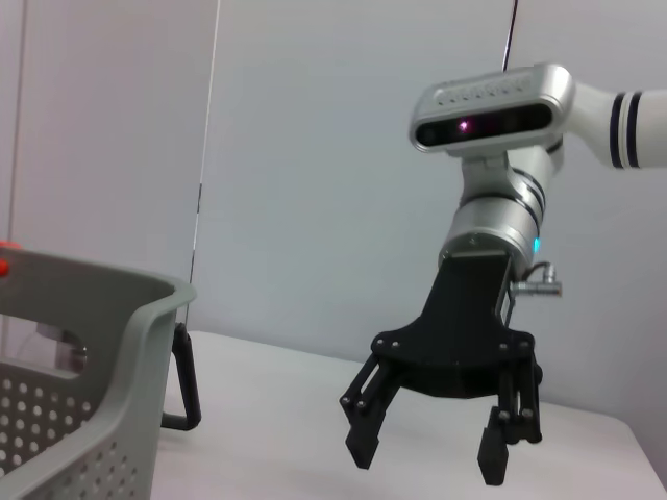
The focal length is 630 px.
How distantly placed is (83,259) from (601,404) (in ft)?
2.331

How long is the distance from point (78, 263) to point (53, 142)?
452 mm

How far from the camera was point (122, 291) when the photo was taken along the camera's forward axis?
0.322 metres

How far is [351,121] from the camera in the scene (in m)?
0.854

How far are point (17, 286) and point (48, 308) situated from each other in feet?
0.073

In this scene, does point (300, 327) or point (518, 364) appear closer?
point (518, 364)

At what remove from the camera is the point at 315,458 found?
570 mm

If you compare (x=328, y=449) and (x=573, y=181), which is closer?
(x=328, y=449)

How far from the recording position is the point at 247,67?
2.860 ft

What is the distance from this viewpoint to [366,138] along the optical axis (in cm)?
85.3

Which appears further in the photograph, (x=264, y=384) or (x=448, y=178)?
(x=448, y=178)

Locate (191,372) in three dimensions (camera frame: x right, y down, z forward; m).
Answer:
(-0.112, 0.098, 0.529)

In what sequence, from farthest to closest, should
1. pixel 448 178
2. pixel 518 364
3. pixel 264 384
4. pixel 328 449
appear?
pixel 448 178, pixel 264 384, pixel 328 449, pixel 518 364

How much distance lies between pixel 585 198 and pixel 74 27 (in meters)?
0.639

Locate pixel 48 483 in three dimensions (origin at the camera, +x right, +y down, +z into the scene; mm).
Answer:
(-84, 70, 194)

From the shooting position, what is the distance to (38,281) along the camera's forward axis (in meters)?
0.338

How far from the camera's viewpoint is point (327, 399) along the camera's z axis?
28.27 inches

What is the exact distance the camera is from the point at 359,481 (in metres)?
0.539

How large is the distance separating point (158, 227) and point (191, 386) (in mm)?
413

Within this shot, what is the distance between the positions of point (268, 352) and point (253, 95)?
353mm

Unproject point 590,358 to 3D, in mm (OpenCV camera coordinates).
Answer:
(337, 134, 819)

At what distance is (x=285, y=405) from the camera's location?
0.681 m

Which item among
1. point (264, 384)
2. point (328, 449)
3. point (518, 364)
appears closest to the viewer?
point (518, 364)
